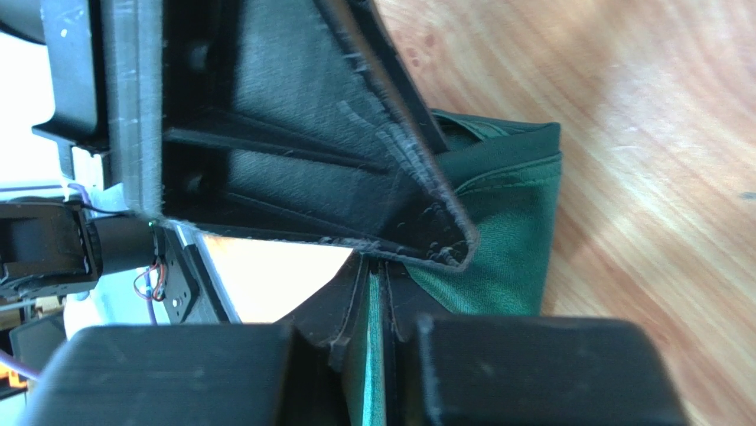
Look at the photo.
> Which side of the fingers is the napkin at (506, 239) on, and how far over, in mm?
52 millimetres to the right, roughly.
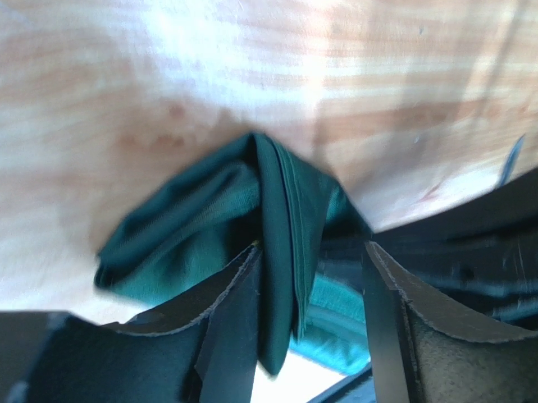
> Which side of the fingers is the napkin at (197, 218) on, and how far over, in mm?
43 millimetres to the left, roughly.
